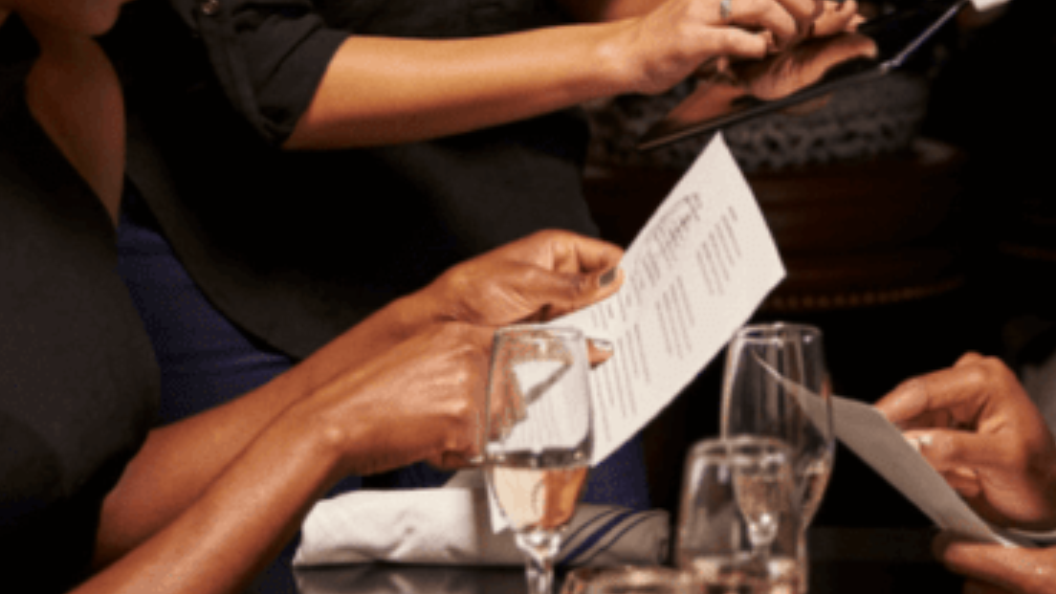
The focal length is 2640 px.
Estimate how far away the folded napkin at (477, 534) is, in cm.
183.1
